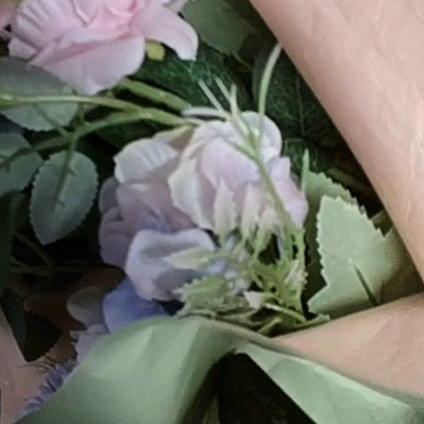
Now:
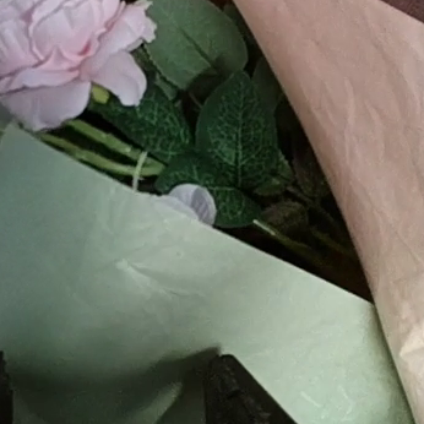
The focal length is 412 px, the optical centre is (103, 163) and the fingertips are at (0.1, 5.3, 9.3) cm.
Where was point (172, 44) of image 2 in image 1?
[211, 8]
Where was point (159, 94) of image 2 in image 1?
[209, 55]
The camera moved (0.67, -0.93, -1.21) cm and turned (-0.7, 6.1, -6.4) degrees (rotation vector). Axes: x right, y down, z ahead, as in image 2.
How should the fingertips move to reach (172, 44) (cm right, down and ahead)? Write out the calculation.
Match in image 1: (211, 8)
Lens distortion: too large to triangulate
Depth ≈ 14.9 cm
Right of the camera = (x − centre x) × depth ÷ focal length = (172 − 103) × 14.9 ÷ 412 = 2.5 cm
Down from the camera = (y − centre y) × depth ÷ focal length = (44 − 163) × 14.9 ÷ 412 = -4.3 cm
Offset = (right, down, depth) − fingertips = (2.5, -4.3, 14.9) − (0.1, 5.3, 9.3) = (2.4, -9.6, 5.6) cm
Between the fingers? no
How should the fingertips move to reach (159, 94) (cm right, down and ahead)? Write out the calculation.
Match in image 1: (209, 55)
Lens distortion: too large to triangulate
Depth ≈ 13.7 cm
Right of the camera = (x − centre x) × depth ÷ focal length = (159 − 103) × 13.7 ÷ 412 = 1.9 cm
Down from the camera = (y − centre y) × depth ÷ focal length = (94 − 163) × 13.7 ÷ 412 = -2.3 cm
Offset = (right, down, depth) − fingertips = (1.9, -2.3, 13.7) − (0.1, 5.3, 9.3) = (1.8, -7.6, 4.4) cm
Between the fingers? no
